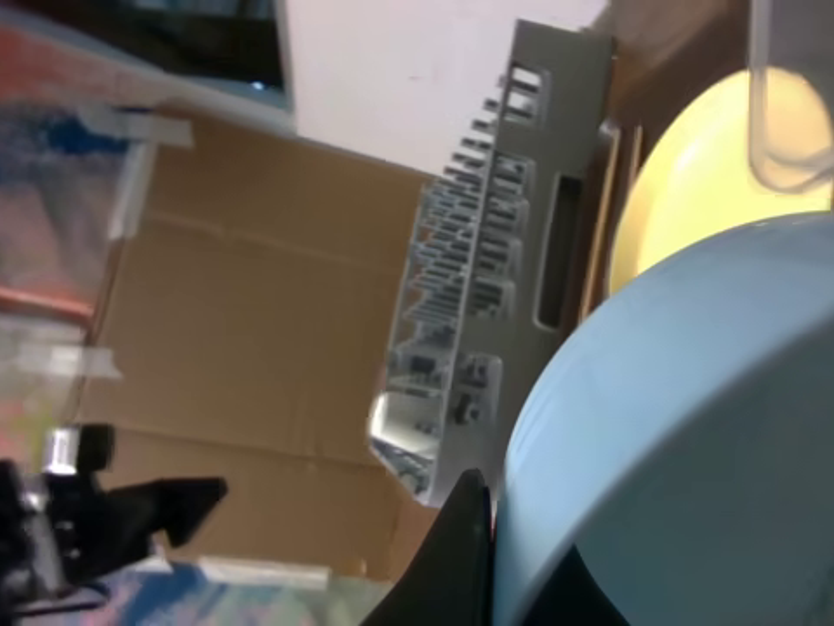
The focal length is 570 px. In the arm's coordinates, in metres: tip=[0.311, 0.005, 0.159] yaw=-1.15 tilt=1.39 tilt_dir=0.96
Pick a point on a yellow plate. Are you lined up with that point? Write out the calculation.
Yellow plate: pixel (699, 193)
Spot straight below the gripper: (667, 533)
Error right in the image: about -0.105 m, ignoring height (the point only appears right of the landing spot because of the viewpoint)
Error up in the image: about 0.231 m
Image right, in the arm's axes = (cos(yaw), sin(yaw)) = (cos(-1.15), sin(-1.15)) = (0.408, -0.913)
Image up, in the arm's axes = (-sin(yaw), cos(yaw)) = (0.913, 0.408)
Move = error right * image right + error up * image up = -0.105 * (0.408, -0.913) + 0.231 * (0.913, 0.408) = (0.168, 0.190) m
Goal = tip + move = (0.311, 0.005) + (0.168, 0.190) = (0.479, 0.195) m
Distance to move = sqrt(0.168^2 + 0.190^2) = 0.254 m
Lined up (within 0.02 m)? 0.254 >= 0.02, so no
